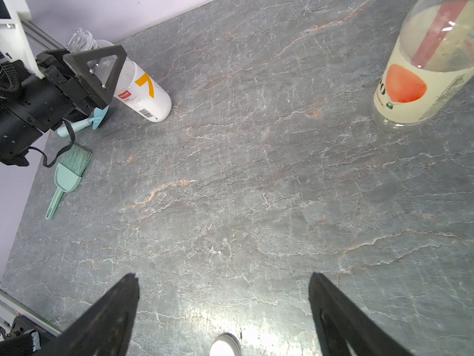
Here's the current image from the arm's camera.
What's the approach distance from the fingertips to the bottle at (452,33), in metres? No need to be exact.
About 0.10 m.
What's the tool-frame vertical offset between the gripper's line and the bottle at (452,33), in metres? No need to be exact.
Up: 0.11 m.
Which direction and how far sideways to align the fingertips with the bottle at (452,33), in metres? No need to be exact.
Right: 0.16 m.
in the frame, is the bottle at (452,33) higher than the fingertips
Yes.
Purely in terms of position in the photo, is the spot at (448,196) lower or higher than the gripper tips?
Higher.
